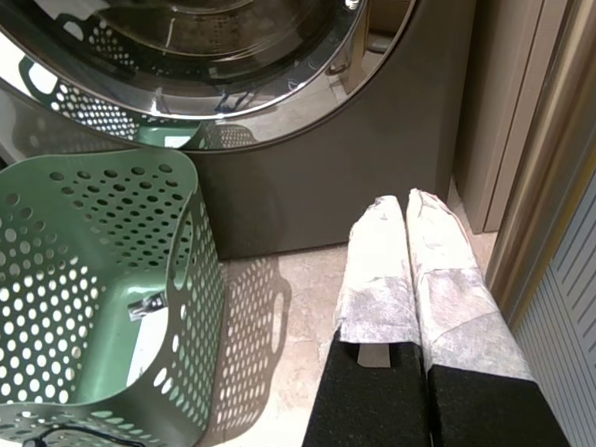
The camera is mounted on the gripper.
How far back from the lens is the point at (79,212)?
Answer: 0.832 meters
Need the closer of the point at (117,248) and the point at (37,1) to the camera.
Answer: The point at (37,1)
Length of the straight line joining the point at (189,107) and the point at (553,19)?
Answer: 0.461 meters
